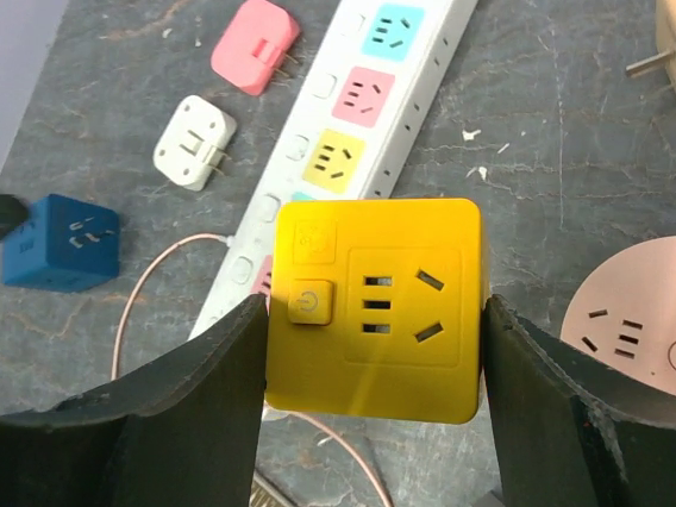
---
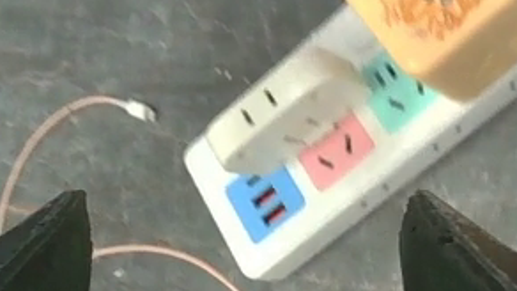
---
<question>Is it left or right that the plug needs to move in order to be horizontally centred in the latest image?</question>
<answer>Left.</answer>
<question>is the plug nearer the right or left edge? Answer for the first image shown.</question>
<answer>Left.</answer>
